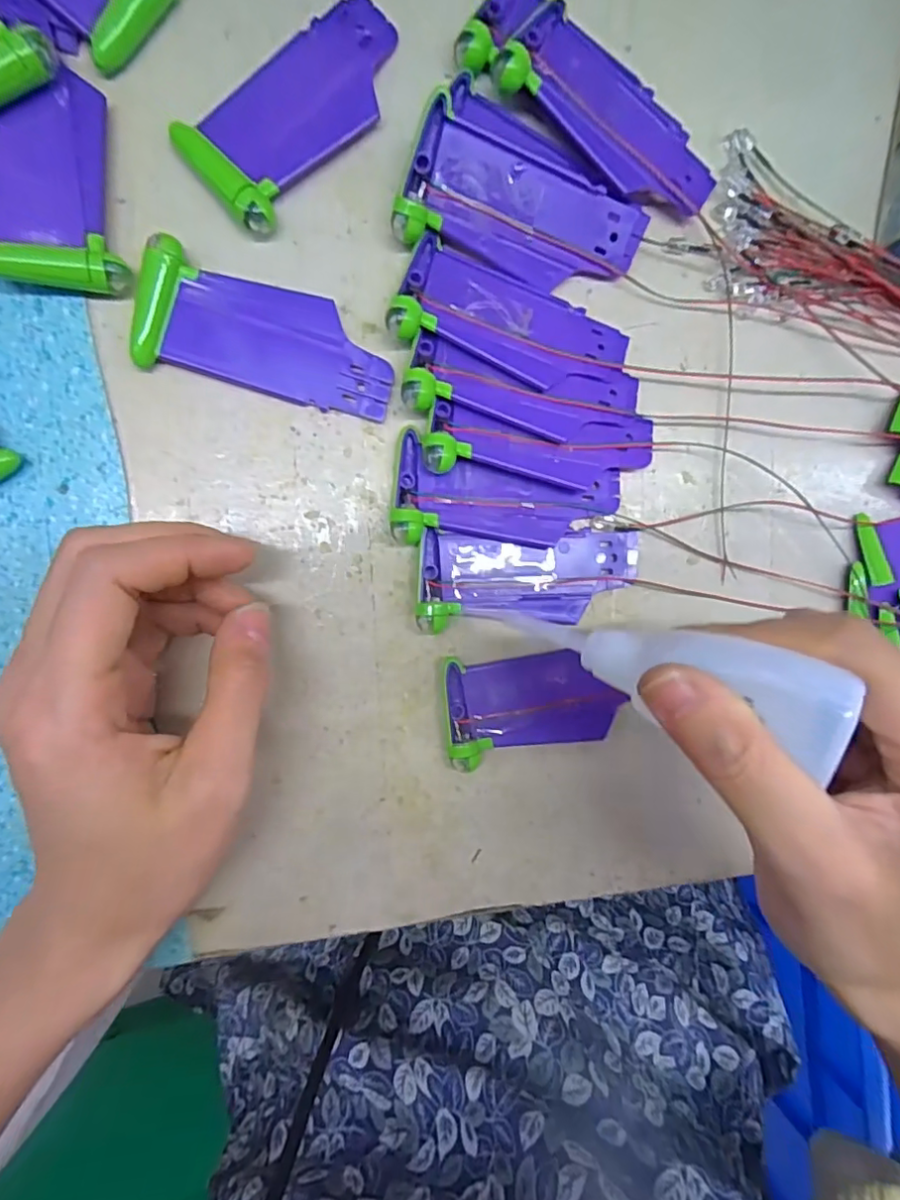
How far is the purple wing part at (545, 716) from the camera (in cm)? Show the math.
Edges: (445, 715), (626, 701)
Real size ~ 7.3 cm
Size in pixels = sqrt((626 - 445)**2 + (715 - 701)**2) = 182 px
Focal length ~ 570 px
Distance from the camera = focal length * real size / size in pixels = 570 * 7.3 / 182 = 22.9 cm
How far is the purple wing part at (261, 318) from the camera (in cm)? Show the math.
Edges: (133, 309), (392, 370)
Real size ~ 9.7 cm
Size in pixels = sqrt((392 - 133)**2 + (370 - 309)**2) = 266 px
Distance from the camera = focal length * real size / size in pixels = 570 * 9.7 / 266 = 20.8 cm
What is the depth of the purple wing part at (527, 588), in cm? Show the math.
Edges: (418, 574), (636, 577)
Real size ~ 8.7 cm
Size in pixels = sqrt((636 - 418)**2 + (577 - 574)**2) = 218 px
Distance from the camera = focal length * real size / size in pixels = 570 * 8.7 / 218 = 22.7 cm
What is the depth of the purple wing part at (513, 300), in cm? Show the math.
Edges: (410, 262), (618, 374)
Real size ~ 8.9 cm
Size in pixels = sqrt((618 - 410)**2 + (374 - 262)**2) = 236 px
Distance from the camera = focal length * real size / size in pixels = 570 * 8.9 / 236 = 21.5 cm
